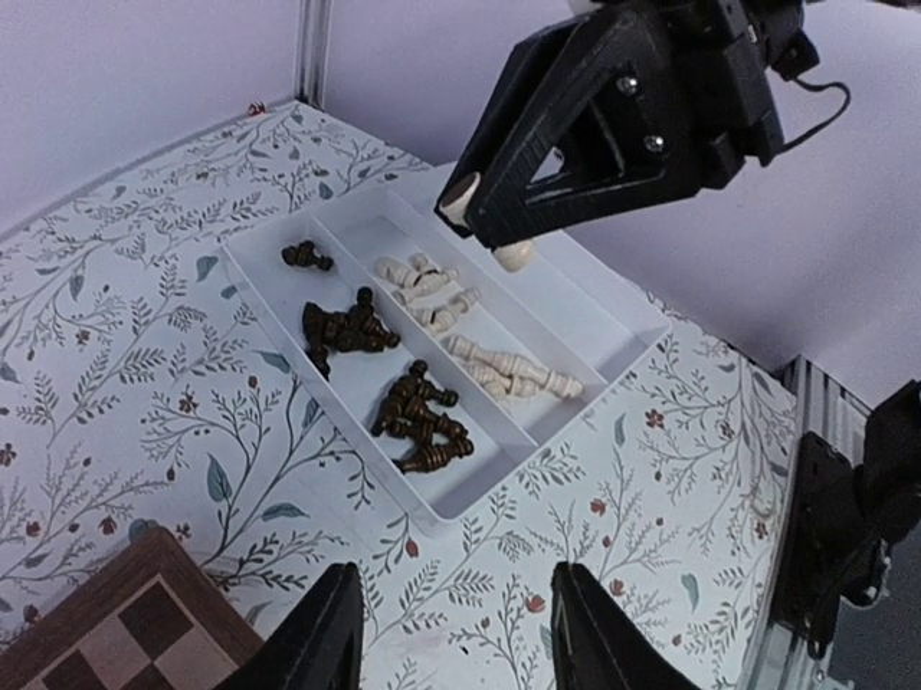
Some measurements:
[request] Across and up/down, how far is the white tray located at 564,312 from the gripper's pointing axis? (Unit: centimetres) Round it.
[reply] 9 cm right, then 7 cm down
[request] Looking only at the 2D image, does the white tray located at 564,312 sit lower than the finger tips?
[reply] no
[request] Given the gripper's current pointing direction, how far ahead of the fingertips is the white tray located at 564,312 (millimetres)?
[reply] 322 mm
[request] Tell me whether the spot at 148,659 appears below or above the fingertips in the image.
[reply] below
